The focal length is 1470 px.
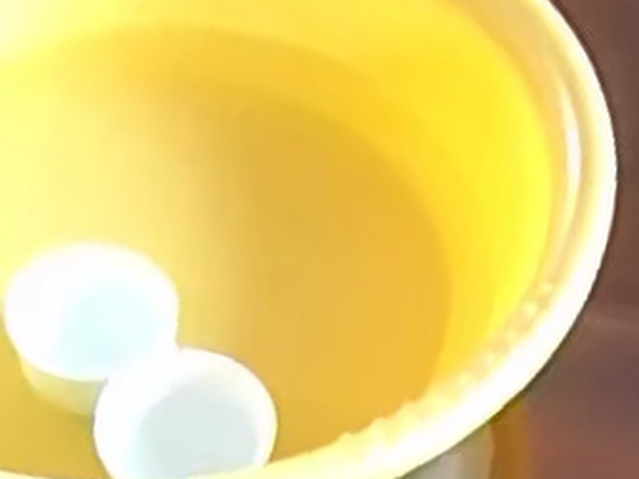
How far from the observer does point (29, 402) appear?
0.493 m

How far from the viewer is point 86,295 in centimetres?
48.0

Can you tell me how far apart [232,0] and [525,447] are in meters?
0.213

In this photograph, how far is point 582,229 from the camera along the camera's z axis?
1.519 ft

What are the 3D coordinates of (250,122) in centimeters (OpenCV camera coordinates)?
(-2.6, -4.3, 55.3)

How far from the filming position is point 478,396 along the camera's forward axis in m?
0.413

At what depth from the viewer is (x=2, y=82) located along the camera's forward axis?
1.767ft

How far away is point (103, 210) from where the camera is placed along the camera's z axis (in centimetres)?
53.8

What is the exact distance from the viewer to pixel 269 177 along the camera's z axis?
1.800 ft

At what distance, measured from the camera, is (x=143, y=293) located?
1.588ft

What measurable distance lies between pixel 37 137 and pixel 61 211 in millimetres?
29

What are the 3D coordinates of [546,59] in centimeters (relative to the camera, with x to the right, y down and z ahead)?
(7.5, -5.9, 50.5)

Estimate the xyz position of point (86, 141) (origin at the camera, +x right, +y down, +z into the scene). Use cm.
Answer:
(-8.6, -3.6, 54.2)

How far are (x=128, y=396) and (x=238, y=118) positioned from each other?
13.3cm

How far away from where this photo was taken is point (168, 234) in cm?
53.9

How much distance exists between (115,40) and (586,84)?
174 mm
